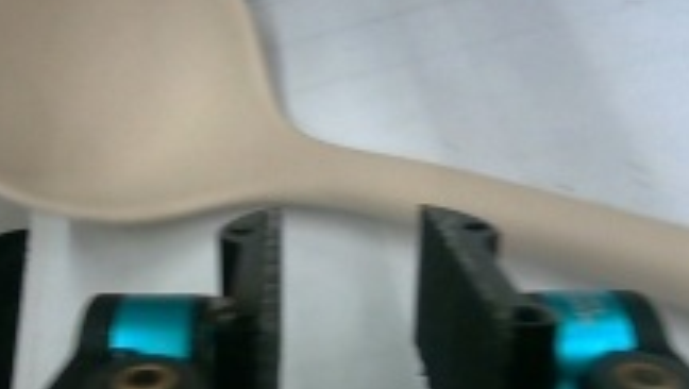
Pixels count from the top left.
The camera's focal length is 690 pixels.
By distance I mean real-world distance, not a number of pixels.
Let me check the distance from pixel (451, 78) to pixel (240, 384). A rough figure will do.
I get 126 mm.

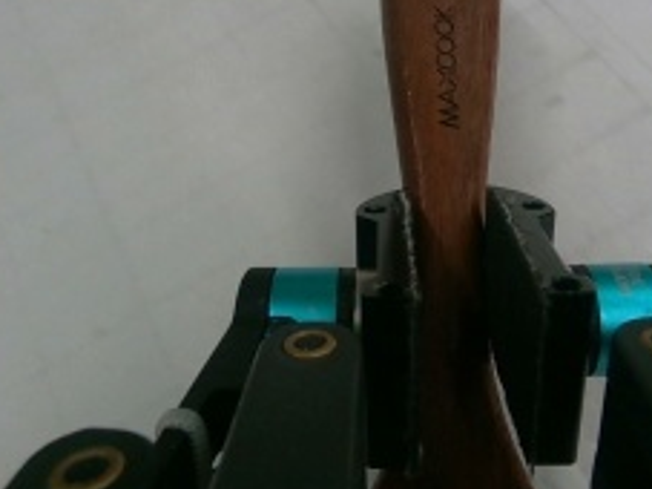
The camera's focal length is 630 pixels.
Let me check the distance from pixel (521, 260) to pixel (607, 352). A rough figure will do.
I get 16 mm.

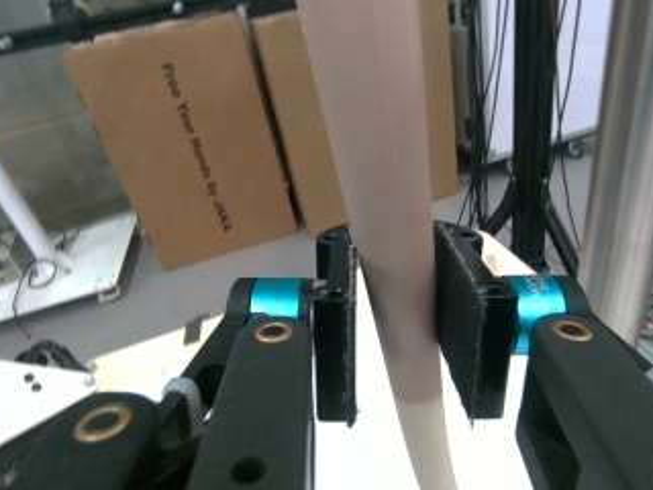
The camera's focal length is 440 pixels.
Let me check the distance from pixel (264, 125) to pixel (454, 56). A rough figure will do.
I get 872 mm.

